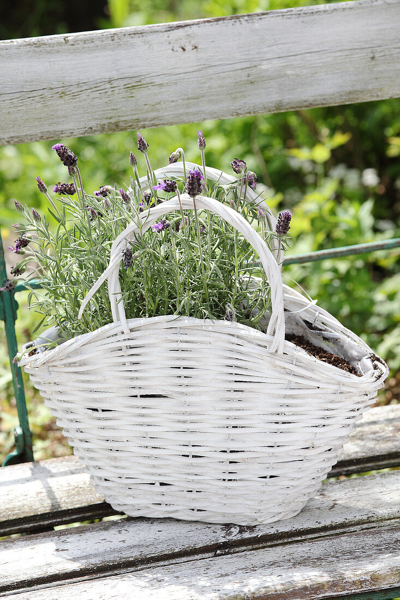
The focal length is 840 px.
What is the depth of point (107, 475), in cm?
92.9
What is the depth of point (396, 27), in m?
1.111
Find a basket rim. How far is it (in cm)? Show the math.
Location: (240, 329)
Opposite edges: (24, 356), (382, 359)
Size in pixels = sqrt((382 - 24)^2 + (359 - 356)^2) = 358 px
Actual size ≈ 36.9 cm
Depth = focal length * actual size / size in pixels = 840 * 36.9 / 358 = 86.6 cm
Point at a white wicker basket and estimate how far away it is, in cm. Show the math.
Location: (207, 402)
Opposite edges: (39, 390), (366, 405)
Size in pixels = sqrt((366 - 39)^2 + (405 - 390)^2) = 327 px
Actual size ≈ 34.4 cm
Depth = focal length * actual size / size in pixels = 840 * 34.4 / 327 = 88.4 cm
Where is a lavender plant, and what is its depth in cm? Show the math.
Location: (154, 253)
Opposite edges: (10, 249), (279, 244)
Size in pixels = sqrt((279 - 10)^2 + (249 - 244)^2) = 269 px
Actual size ≈ 29.2 cm
Depth = focal length * actual size / size in pixels = 840 * 29.2 / 269 = 91.2 cm
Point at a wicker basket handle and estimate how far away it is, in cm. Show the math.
Location: (225, 215)
Opposite edges: (111, 250), (280, 275)
Size in pixels = sqrt((280 - 111)^2 + (275 - 250)^2) = 171 px
Actual size ≈ 17.0 cm
Depth = focal length * actual size / size in pixels = 840 * 17.0 / 171 = 83.5 cm
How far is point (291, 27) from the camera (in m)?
1.088
